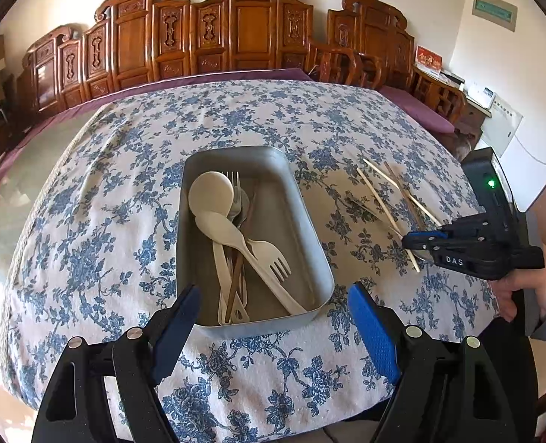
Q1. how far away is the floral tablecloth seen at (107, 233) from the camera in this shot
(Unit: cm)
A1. 24.2 cm

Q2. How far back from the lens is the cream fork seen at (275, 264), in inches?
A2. 8.7 in

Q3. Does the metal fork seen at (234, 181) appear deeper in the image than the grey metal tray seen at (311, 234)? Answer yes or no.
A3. yes

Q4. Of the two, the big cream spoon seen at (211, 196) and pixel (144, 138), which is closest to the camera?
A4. the big cream spoon seen at (211, 196)

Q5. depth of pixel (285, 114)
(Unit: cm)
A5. 47.1 cm

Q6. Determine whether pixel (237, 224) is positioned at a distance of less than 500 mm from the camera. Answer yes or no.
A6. yes

